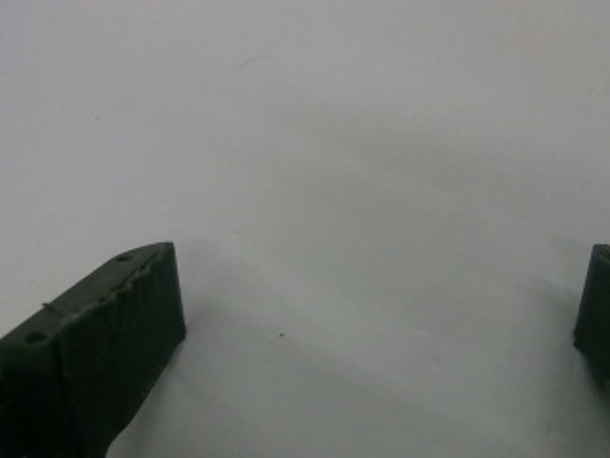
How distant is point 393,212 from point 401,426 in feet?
0.179

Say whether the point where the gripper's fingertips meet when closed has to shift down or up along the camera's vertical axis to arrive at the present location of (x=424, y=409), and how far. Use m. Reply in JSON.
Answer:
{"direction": "down", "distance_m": 0.038}

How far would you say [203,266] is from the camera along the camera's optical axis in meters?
0.118

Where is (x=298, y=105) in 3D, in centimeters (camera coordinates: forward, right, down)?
(12.7, -0.2, -3.8)

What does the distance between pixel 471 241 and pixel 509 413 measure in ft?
0.144

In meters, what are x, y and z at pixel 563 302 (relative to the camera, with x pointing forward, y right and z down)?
(0.103, 0.068, 0.019)

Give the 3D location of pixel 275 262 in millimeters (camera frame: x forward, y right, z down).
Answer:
(116, -8, 9)

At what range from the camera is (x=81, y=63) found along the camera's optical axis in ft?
0.460

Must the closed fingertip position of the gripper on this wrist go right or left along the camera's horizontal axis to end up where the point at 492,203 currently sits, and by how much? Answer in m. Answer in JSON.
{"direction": "right", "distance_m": 0.035}

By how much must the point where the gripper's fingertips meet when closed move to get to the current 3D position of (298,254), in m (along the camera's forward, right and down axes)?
(0.004, -0.020, 0.001)

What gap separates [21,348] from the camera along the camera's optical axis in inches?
2.29

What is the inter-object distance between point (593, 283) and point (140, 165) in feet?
0.392

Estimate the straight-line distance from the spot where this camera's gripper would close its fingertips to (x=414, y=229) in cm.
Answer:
1.4

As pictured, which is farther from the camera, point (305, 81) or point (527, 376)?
point (305, 81)

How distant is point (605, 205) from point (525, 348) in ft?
0.152

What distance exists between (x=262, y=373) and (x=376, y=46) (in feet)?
0.347

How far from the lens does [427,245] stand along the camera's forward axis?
4.40 inches

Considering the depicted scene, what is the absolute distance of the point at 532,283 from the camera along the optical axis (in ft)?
0.347

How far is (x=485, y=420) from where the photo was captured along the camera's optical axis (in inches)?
3.82

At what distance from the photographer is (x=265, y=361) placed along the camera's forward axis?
4.27 inches

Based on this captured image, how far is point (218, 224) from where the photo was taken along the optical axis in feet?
0.392

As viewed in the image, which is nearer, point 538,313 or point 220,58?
point 538,313

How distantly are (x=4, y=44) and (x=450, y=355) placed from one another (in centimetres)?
17.2

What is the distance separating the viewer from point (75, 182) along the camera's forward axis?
0.415ft
